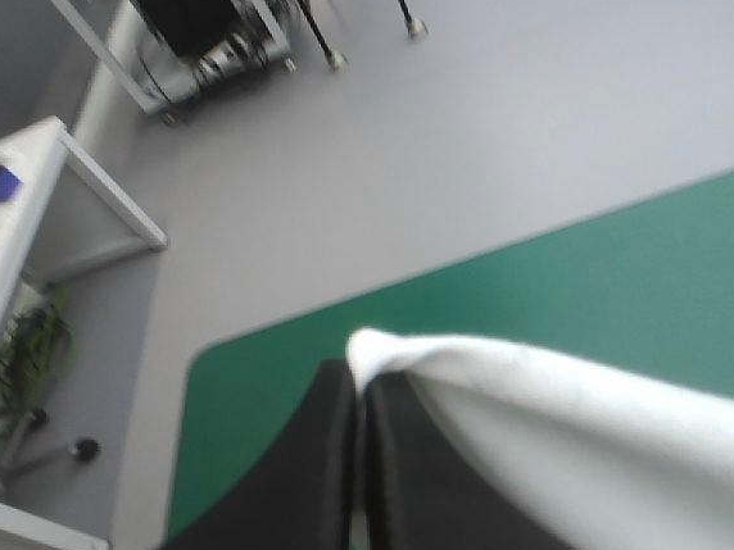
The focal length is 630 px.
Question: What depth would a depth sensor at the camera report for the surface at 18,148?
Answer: About 6.1 ft.

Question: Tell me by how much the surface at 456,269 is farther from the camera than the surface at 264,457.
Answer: About 2.0 ft.

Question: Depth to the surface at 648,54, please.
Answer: About 6.0 ft.

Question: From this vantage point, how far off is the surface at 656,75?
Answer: About 5.8 ft.

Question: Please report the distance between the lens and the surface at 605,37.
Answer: About 6.4 ft.

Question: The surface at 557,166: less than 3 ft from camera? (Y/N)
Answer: N.

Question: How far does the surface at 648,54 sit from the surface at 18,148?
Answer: About 6.1 ft.

